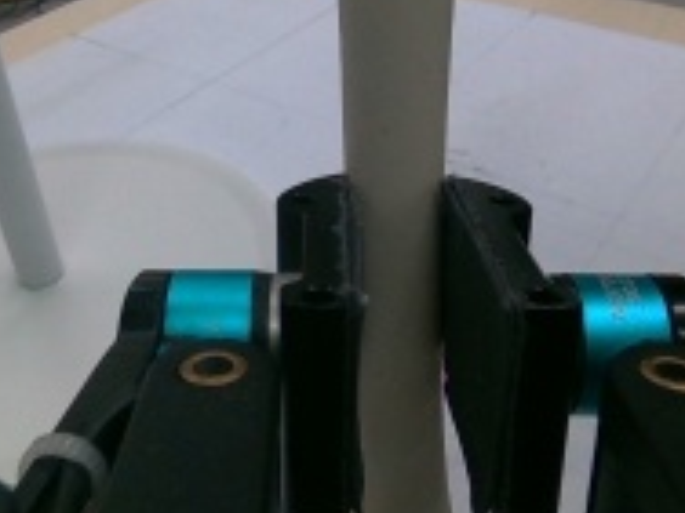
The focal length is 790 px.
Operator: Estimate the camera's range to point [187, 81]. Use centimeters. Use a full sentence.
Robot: Point [187, 81] has a depth from the camera of 48 cm.
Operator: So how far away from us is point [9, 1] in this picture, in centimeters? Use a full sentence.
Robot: The range from the camera to point [9, 1] is 216 cm.
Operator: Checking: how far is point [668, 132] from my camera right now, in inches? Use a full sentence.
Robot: The distance between the lens and point [668, 132] is 17 in.
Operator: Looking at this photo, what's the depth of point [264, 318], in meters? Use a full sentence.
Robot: Relative to the camera, point [264, 318] sits at a depth of 0.08 m.
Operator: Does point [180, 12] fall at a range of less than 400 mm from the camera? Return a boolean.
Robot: False
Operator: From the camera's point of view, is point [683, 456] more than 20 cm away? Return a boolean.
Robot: False
